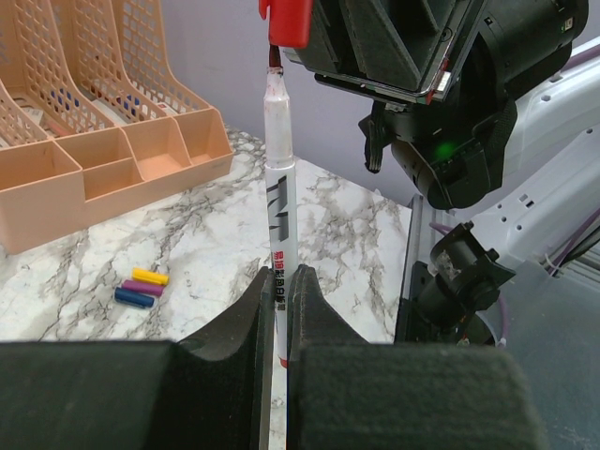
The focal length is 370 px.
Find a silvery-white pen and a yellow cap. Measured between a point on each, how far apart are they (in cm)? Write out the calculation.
Silvery-white pen: pixel (279, 168), depth ≈ 11.5 cm
Yellow cap: pixel (142, 276), depth ≈ 41.6 cm
Offset across the image ≈ 18.9 cm
Depth offset = 41.6 - 11.5 = 30.1 cm
Straight-line distance = sqrt(offset across the image^2 + depth offset^2) = sqrt(18.9^2 + 30.1^2) = 35.5 cm
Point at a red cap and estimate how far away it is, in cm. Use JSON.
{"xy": [291, 14], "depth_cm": 9.1}
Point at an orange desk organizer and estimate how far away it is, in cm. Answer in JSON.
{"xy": [66, 183], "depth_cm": 38.9}
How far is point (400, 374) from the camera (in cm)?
3.2
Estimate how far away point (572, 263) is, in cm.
76.5
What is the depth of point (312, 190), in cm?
66.5
